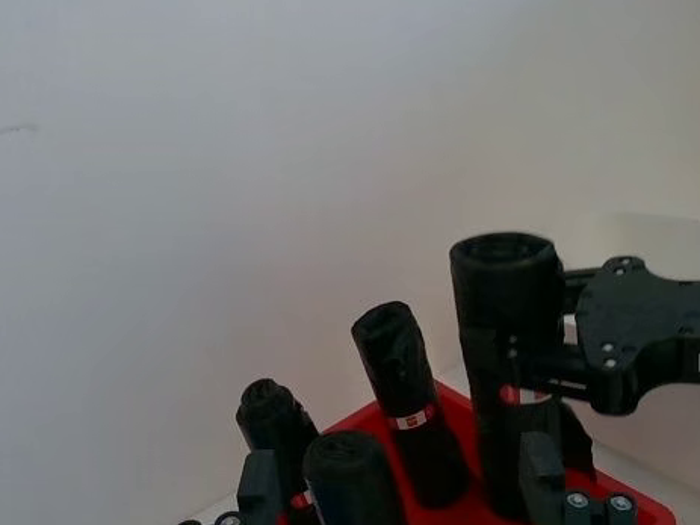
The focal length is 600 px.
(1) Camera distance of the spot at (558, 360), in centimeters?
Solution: Around 24.2 centimeters.
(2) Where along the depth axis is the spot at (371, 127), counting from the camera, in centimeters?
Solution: That's 54.2 centimeters.
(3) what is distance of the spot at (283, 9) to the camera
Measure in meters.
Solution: It's 0.489 meters away.
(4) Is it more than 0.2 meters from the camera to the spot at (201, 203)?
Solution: yes
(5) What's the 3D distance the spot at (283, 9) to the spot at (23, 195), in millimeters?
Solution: Straight line: 246 millimeters.
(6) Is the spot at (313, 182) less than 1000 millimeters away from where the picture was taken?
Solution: yes
